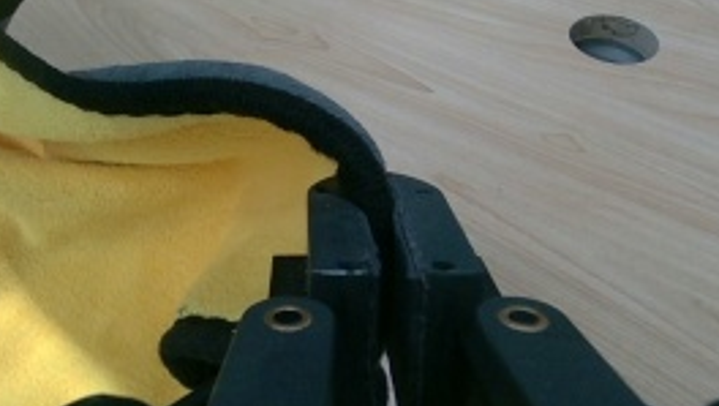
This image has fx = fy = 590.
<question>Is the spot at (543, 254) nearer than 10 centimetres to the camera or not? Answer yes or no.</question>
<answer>No.</answer>
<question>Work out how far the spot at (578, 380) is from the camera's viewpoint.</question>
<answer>~6.2 centimetres.</answer>
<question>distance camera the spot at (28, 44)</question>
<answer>~36.0 centimetres.</answer>
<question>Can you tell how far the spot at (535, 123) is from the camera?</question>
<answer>~31.0 centimetres.</answer>
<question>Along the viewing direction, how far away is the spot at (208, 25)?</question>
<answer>~37.0 centimetres.</answer>
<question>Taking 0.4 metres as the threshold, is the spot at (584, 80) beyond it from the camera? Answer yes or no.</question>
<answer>No.</answer>
